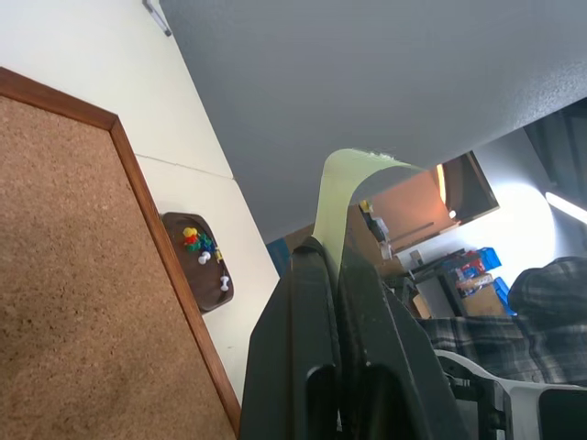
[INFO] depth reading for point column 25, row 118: 19.4 centimetres
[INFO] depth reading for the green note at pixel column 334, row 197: 8.8 centimetres
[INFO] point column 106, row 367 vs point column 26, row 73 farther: Point column 26, row 73
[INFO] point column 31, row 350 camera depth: 14.3 centimetres
